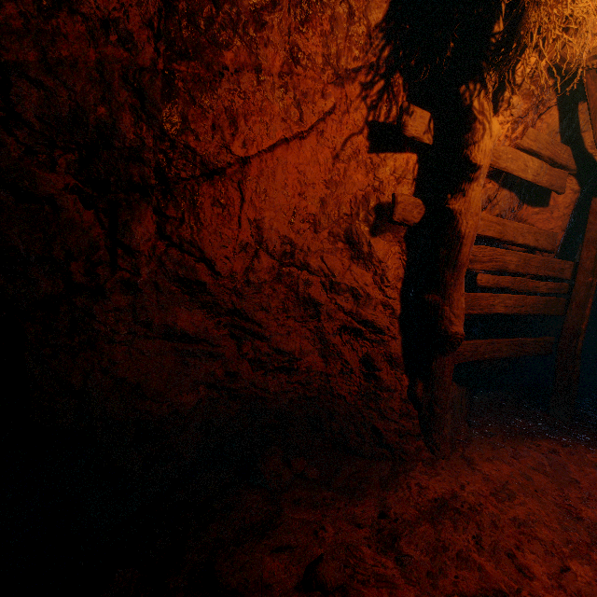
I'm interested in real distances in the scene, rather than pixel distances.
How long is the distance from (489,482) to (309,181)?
2.90 meters

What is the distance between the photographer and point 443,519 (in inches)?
82.0

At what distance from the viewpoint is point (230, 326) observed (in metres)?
2.49

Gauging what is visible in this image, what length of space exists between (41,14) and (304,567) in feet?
10.9

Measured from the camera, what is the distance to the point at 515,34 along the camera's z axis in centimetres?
215

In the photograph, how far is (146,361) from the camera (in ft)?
7.09

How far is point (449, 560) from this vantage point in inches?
71.7

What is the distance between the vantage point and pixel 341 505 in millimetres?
2195

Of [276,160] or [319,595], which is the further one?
[276,160]

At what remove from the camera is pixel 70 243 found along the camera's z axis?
1.83 meters

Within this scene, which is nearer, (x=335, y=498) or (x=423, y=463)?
(x=335, y=498)

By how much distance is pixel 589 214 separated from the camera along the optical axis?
12.4 ft

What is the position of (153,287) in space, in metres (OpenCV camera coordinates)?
(-1.00, -0.07, 2.05)

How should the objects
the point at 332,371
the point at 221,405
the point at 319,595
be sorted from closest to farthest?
the point at 319,595 → the point at 221,405 → the point at 332,371

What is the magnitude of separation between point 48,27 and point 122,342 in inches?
72.8

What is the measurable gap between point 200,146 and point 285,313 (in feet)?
4.75

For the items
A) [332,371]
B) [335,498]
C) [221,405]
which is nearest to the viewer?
[335,498]

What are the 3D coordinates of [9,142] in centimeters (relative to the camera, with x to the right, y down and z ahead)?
(-157, -85, 162)

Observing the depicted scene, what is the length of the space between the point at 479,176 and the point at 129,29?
2.63 meters

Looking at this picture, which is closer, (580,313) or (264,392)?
(264,392)

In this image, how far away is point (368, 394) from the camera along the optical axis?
2789mm

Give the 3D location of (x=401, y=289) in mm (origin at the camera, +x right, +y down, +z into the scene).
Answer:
(964, -83, 2793)

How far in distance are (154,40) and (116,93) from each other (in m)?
0.42
